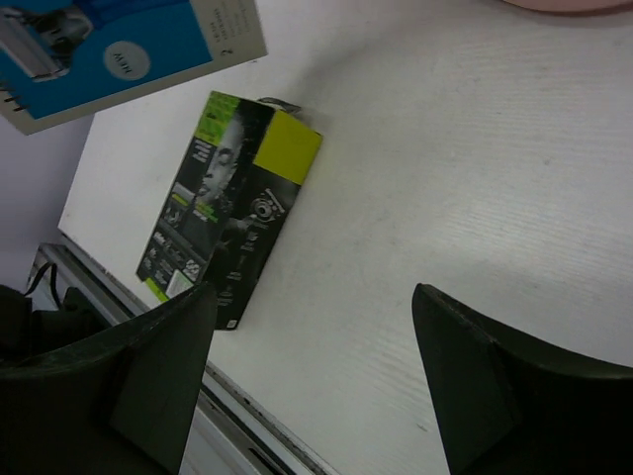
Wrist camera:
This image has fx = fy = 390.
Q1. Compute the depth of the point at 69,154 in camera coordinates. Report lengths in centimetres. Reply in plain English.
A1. The depth is 68.5 cm.

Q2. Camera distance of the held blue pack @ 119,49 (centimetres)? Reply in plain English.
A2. Around 25.3 cm.

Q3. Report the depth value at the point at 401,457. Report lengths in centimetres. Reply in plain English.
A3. That's 22.7 cm.

